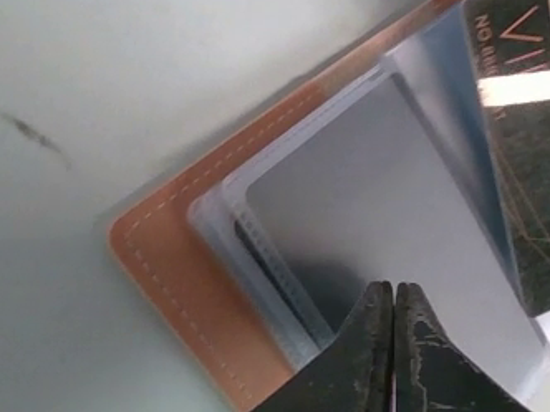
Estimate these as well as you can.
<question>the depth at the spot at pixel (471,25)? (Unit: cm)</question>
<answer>15.7 centimeters</answer>
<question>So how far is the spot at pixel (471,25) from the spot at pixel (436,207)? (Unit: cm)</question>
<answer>4.3 centimeters</answer>
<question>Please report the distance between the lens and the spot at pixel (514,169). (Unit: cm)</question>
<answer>16.7 centimeters</answer>
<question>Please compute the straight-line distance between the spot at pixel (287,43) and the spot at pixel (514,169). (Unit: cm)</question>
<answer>6.2 centimeters</answer>
